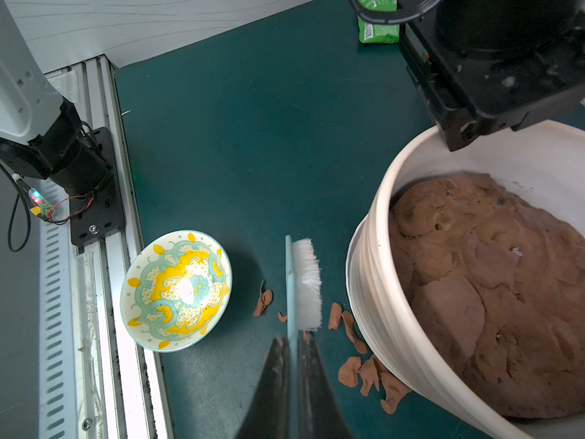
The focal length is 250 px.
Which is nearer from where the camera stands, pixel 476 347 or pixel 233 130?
pixel 476 347

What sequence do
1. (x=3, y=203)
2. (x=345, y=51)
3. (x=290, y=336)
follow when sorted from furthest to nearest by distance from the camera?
(x=345, y=51)
(x=3, y=203)
(x=290, y=336)

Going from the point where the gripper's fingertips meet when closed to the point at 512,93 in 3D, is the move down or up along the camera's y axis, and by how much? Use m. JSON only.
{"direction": "up", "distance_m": 0.108}

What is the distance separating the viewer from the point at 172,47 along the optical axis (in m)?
0.542

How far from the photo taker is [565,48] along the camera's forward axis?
0.388 ft

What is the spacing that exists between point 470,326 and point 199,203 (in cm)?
34.6

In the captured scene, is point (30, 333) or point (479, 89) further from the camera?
point (30, 333)

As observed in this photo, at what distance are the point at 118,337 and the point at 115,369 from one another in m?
0.033

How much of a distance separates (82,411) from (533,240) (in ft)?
1.547

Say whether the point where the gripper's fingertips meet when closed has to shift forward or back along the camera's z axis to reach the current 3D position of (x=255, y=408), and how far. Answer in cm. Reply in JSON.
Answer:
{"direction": "back", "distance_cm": 3.3}

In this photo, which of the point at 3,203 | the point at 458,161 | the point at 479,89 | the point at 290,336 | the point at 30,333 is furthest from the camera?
the point at 3,203

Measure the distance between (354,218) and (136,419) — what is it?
345 mm

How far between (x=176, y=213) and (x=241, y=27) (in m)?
0.453

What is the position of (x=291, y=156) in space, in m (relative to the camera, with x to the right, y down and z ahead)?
(-0.001, -0.098, 0.408)

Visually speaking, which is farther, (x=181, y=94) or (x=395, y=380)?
(x=181, y=94)

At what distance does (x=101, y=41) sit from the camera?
0.490 metres

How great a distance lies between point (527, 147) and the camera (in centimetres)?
21.0

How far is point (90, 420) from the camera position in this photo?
265mm

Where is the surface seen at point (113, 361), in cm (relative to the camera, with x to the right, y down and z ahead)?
(-21.6, 15.9, 29.1)

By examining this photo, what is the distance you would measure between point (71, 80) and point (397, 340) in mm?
712

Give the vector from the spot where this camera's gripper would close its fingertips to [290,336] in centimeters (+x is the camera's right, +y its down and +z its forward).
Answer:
(0.2, -0.9, -0.4)

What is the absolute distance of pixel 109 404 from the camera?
10.69 inches

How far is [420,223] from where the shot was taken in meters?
0.216

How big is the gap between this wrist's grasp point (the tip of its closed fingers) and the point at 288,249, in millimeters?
44

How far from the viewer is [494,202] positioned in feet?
0.731

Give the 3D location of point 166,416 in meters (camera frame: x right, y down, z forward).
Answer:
(-0.138, 0.200, 0.267)

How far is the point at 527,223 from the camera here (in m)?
0.216
